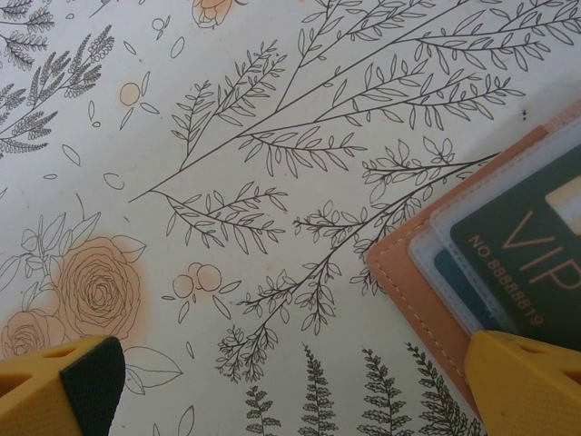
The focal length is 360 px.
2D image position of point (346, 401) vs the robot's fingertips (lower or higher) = lower
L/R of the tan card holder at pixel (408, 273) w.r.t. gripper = right
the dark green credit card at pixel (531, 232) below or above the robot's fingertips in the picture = above
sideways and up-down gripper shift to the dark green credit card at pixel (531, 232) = right by 5.8 centimetres; up by 3.2 centimetres
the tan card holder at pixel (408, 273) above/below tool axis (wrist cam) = up by 1.3 centimetres
